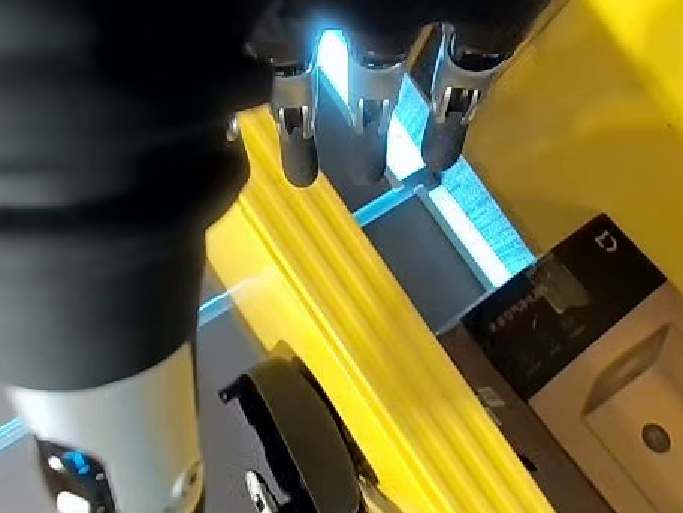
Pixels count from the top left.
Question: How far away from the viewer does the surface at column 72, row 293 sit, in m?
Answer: ~0.060 m

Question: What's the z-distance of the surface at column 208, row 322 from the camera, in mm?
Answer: ~849 mm

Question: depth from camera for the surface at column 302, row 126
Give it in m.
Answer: ~0.147 m

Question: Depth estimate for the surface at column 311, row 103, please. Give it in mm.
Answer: ~141 mm

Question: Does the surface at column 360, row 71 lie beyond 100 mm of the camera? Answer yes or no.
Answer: Yes

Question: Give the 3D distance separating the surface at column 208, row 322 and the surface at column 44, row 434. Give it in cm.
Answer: ~80.5 cm

